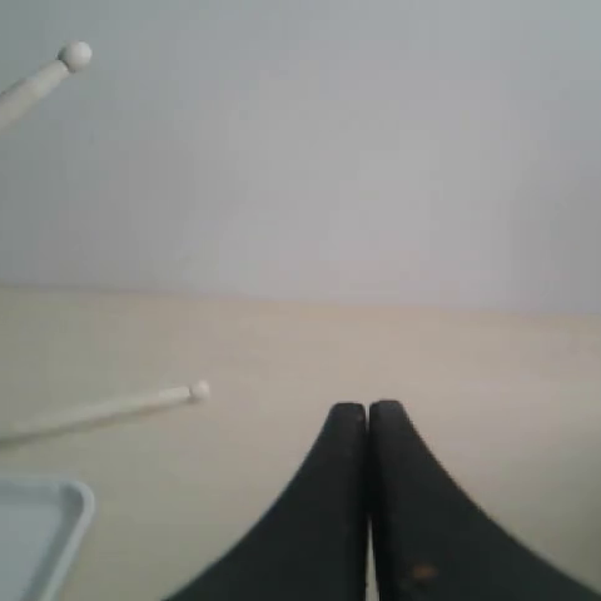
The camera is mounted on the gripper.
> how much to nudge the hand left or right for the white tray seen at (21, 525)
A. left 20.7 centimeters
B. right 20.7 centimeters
A
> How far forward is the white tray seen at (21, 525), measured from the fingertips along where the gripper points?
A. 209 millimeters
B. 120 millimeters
A
